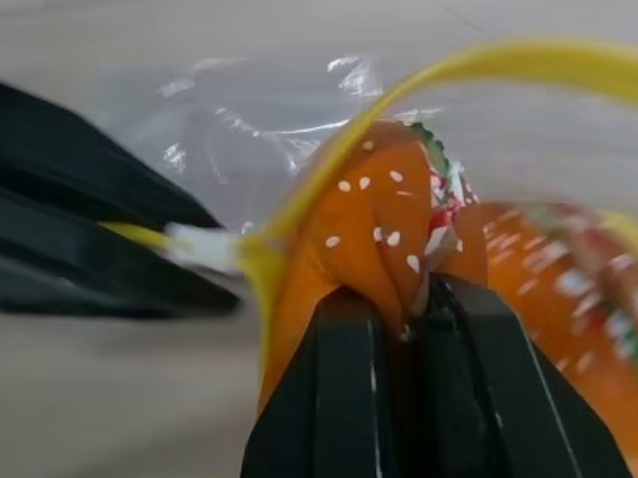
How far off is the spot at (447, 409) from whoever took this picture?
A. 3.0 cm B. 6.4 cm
B
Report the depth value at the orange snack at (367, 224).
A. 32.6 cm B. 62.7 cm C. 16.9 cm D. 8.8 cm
D
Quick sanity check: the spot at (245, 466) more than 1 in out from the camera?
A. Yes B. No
A
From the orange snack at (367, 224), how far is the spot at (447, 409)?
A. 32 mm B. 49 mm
A
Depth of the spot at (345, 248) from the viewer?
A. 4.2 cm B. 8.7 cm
B
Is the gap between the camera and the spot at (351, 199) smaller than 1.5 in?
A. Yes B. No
B
